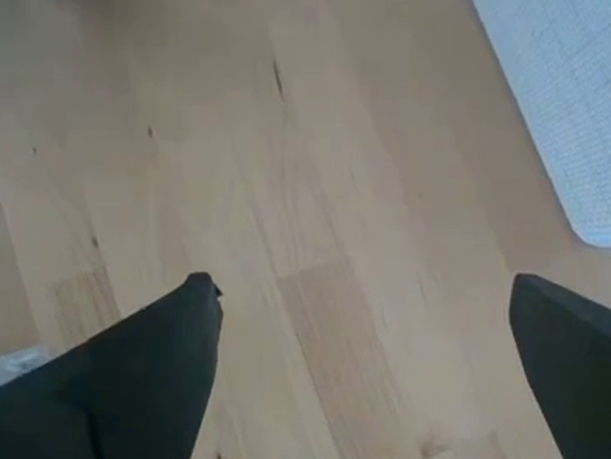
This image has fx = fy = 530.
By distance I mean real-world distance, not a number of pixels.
spatial distance the spot at (256, 425) to the spot at (239, 38) - 24.2 centimeters.
distance from camera to the spot at (256, 425) - 31.1 centimeters.
the spot at (74, 340) ↔ the spot at (443, 287) distance - 22.2 centimeters.
the spot at (231, 318) distance from the spot at (131, 31) - 19.5 centimeters.
depth of the spot at (74, 340) - 31.4 centimeters.
the spot at (443, 287) range from camera - 32.8 centimeters.
